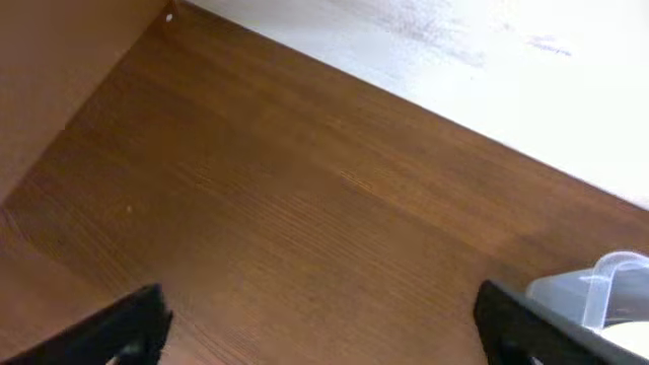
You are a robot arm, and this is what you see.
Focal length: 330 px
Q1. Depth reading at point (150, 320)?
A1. about 9 centimetres

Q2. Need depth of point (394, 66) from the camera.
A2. about 43 centimetres

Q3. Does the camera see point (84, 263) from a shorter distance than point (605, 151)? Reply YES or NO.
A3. NO

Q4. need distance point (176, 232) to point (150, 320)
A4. about 38 centimetres

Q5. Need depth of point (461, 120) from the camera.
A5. about 45 centimetres

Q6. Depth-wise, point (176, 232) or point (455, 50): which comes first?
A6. point (455, 50)

